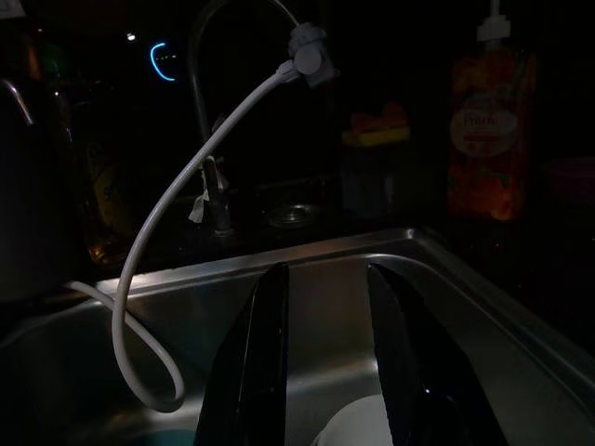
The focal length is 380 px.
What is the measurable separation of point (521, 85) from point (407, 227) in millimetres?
215

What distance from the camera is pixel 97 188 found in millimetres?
463

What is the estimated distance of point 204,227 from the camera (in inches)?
22.24

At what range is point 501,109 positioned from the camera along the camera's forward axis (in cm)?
41.9

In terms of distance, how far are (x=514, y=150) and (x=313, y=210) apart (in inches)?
10.59

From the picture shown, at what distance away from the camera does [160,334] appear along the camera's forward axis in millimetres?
484

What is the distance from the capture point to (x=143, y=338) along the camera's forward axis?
0.46m

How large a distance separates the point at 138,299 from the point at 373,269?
43.8 centimetres

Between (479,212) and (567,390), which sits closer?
(567,390)

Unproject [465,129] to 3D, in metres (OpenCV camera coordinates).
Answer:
(0.206, -0.103, 0.449)

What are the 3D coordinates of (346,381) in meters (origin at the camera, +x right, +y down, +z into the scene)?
(0.071, 0.227, 0.510)

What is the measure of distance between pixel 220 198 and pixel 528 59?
389mm

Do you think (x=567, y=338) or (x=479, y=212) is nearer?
(x=567, y=338)

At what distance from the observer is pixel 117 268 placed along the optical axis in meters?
0.49

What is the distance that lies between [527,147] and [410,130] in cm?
14.2

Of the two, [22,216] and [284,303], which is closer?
[284,303]

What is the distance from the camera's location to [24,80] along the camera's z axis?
0.41 m

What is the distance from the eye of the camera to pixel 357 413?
0.44 metres

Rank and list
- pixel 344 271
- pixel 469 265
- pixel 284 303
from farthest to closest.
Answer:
pixel 344 271 → pixel 469 265 → pixel 284 303

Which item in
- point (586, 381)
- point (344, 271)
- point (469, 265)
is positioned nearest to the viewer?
point (586, 381)

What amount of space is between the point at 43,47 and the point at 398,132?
446 mm

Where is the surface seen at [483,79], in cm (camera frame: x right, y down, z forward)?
(21.5, -15.4, 42.2)

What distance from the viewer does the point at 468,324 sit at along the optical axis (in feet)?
1.25
